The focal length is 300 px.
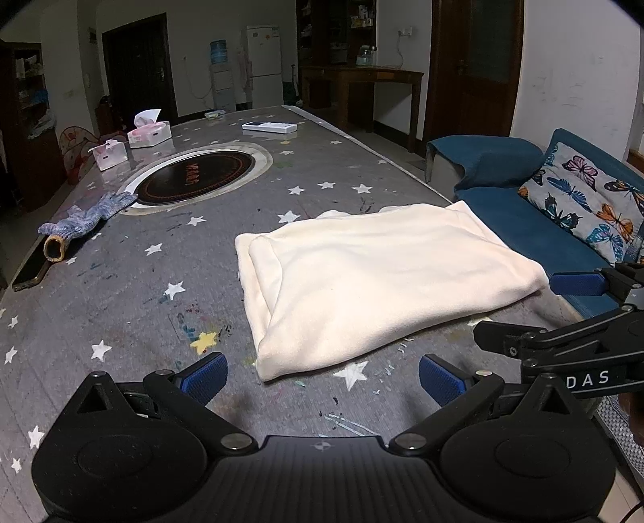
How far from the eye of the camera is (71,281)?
270mm

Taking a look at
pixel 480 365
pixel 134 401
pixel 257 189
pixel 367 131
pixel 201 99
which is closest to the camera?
pixel 134 401

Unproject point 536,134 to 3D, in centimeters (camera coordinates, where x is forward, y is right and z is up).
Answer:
(127.1, 126.5, 88.3)

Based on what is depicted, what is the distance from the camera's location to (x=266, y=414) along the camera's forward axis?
17.5 centimetres

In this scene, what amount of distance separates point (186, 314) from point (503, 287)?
0.273 meters

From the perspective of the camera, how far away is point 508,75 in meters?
1.325

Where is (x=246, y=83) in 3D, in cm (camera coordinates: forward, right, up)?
(369.4, -117.9, 302.3)

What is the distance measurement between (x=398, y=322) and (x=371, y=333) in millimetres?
21

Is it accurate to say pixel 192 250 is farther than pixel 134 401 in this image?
Yes

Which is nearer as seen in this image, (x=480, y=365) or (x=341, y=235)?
(x=480, y=365)

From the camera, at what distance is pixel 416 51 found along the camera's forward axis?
1.860 meters

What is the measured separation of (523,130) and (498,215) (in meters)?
0.968

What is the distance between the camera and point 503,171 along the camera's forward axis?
1.082 m

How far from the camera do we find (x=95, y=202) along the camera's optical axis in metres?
0.436

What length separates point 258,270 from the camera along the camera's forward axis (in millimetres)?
251

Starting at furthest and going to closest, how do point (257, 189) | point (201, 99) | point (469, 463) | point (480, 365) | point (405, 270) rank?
1. point (201, 99)
2. point (257, 189)
3. point (405, 270)
4. point (480, 365)
5. point (469, 463)

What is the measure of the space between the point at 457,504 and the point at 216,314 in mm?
228

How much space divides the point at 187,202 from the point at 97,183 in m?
0.375

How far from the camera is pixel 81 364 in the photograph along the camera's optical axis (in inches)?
7.49

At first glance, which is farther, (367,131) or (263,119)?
(367,131)

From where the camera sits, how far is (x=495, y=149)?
1.039m

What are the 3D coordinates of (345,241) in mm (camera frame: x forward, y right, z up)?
(273, 20, 38)

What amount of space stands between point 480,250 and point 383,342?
140mm
